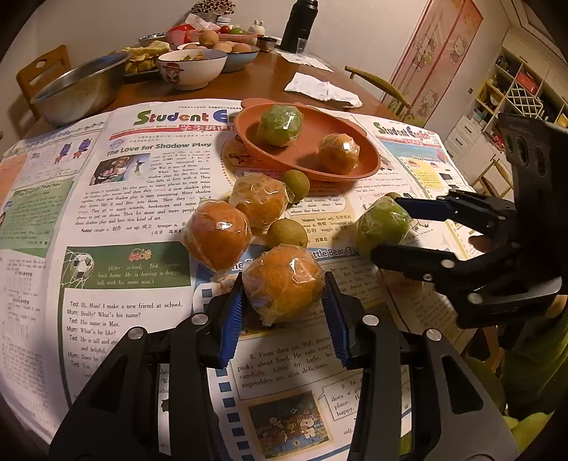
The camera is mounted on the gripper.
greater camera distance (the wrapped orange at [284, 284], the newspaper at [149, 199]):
The newspaper
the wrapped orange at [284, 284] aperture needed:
3.8 cm
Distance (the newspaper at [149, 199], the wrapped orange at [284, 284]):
12.5 cm
